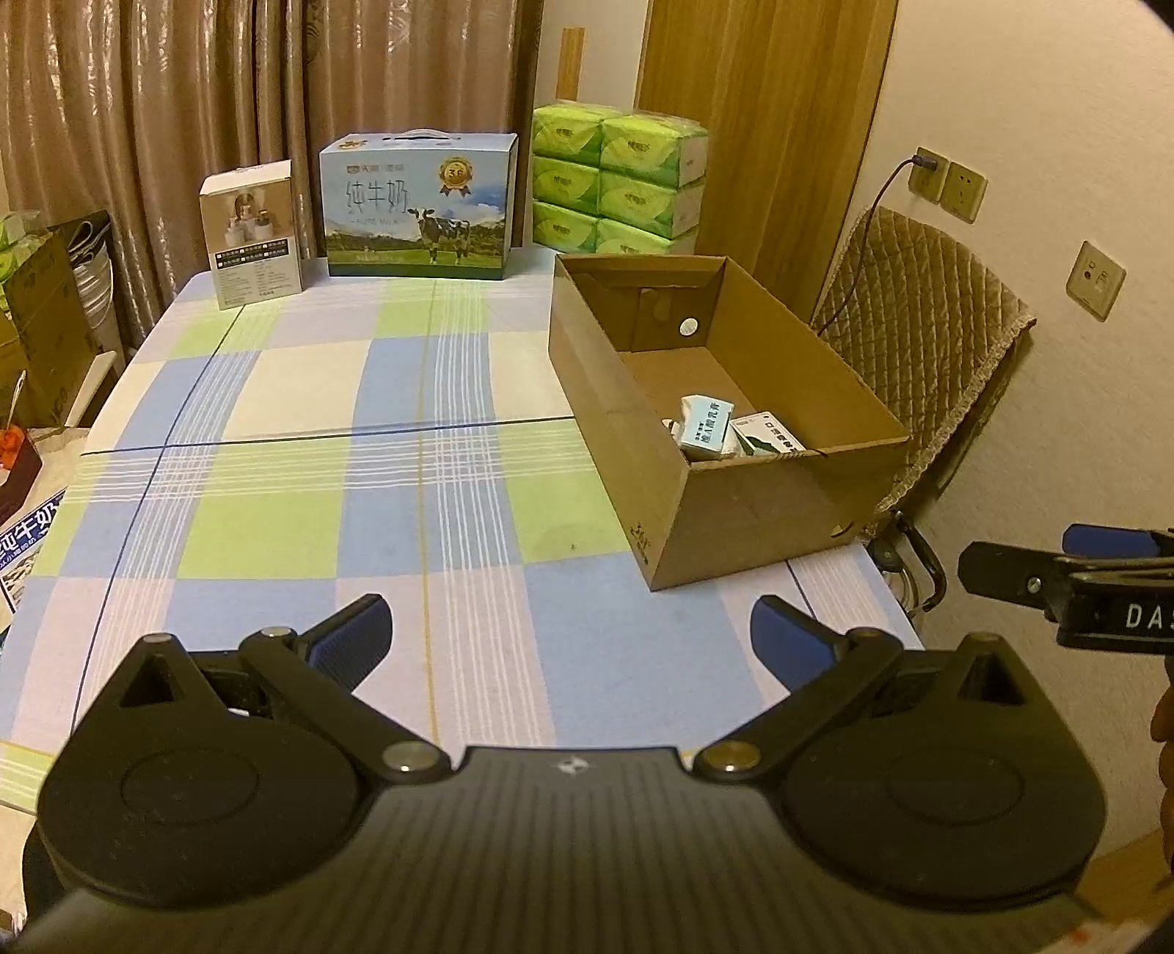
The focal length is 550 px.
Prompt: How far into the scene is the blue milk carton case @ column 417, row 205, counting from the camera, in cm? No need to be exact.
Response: 69 centimetres

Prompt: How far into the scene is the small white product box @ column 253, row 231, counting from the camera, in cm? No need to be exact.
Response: 62 centimetres

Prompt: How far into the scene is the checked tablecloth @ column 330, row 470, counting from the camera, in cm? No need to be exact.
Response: 48 centimetres

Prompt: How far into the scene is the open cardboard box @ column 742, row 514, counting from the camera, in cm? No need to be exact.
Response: 38 centimetres

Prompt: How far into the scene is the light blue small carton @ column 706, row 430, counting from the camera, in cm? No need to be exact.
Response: 34 centimetres

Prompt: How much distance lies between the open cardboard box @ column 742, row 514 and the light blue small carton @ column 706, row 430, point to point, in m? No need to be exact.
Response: 0.08 metres

